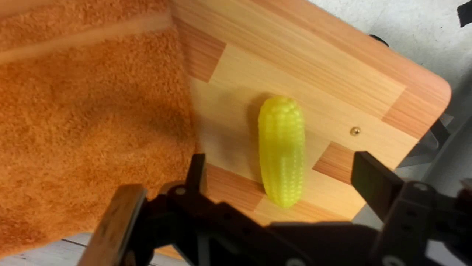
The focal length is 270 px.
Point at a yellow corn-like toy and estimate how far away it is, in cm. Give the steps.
Pixel: (281, 151)
Edges: (259, 152), (305, 151)
Size in pixels = sqrt((305 - 259)^2 + (152 - 151)^2) = 46 px
Physical size ≈ 3.5 cm
Depth = focal length * physical size / size in pixels = 270 * 3.5 / 46 = 20.5 cm
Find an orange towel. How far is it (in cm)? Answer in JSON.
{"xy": [96, 111], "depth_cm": 18.1}
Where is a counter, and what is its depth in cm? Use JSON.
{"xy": [324, 88], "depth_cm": 20.8}
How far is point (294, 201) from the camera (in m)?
0.228
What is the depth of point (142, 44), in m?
0.169
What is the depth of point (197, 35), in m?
0.185
